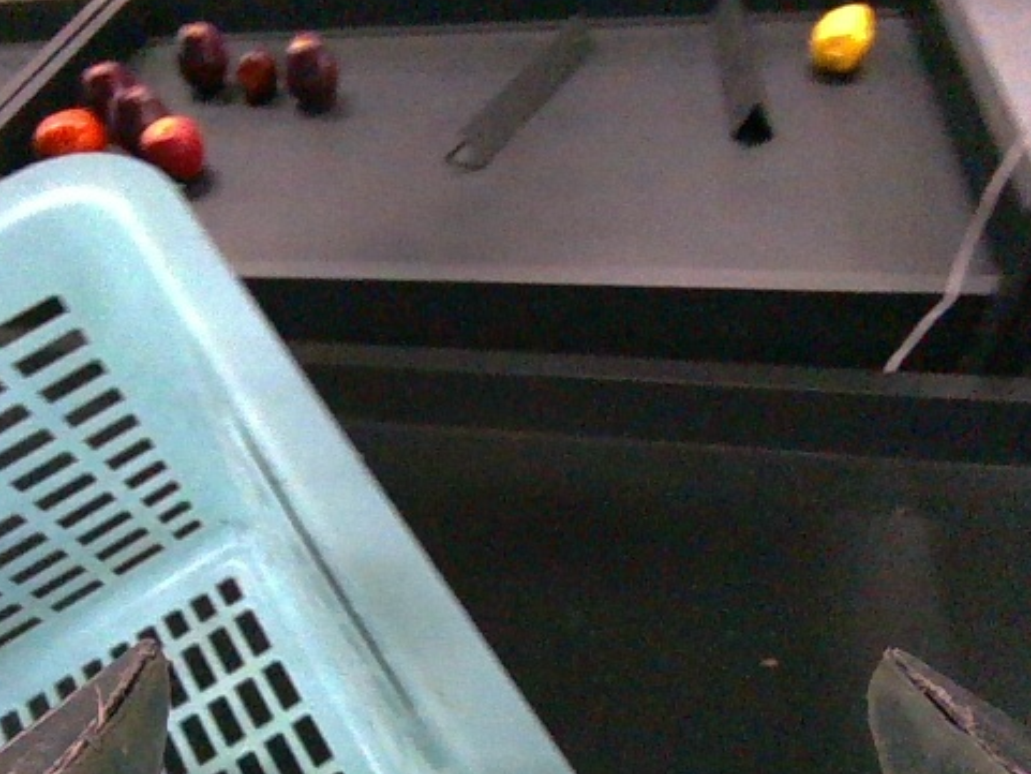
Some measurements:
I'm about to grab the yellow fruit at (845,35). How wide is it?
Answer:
7.2 centimetres
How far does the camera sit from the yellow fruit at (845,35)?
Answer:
102.2 centimetres
